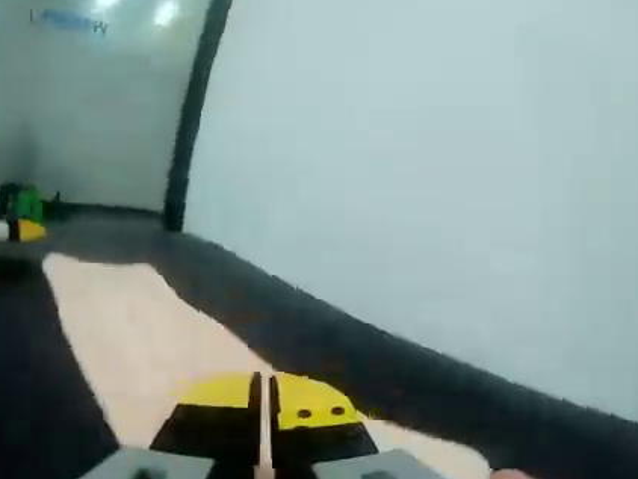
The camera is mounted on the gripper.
[request] Give me the depth of the towel @ (130, 324). In millimetres, please. Just the number.
[reply] 306
[request] Which is farther from the spot the photo was taken from, the spot at (52, 307) or the spot at (194, 304)?
[reply] spot at (194, 304)
[request] Check which of the spot at (248, 95) and the spot at (440, 224) is farther from the camera.
[reply] spot at (248, 95)
[request] Between the towel @ (130, 324) and the spot at (135, 21), how far is it in millimetres? Just the number.
[reply] 854
[request] The spot at (126, 177) — depth in millimetres? Just the number.
[reply] 802
[request] The spot at (135, 21) is how far from the camera in millimetres? Just the number.
[reply] 642
